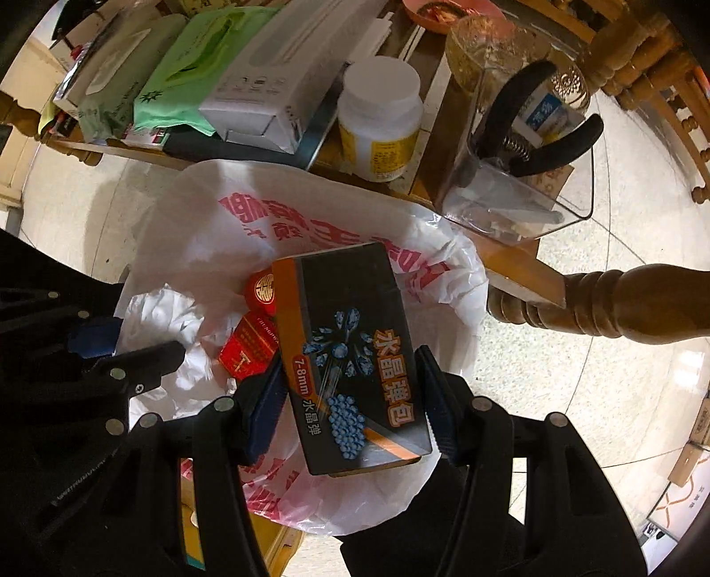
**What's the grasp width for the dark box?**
0.050 m

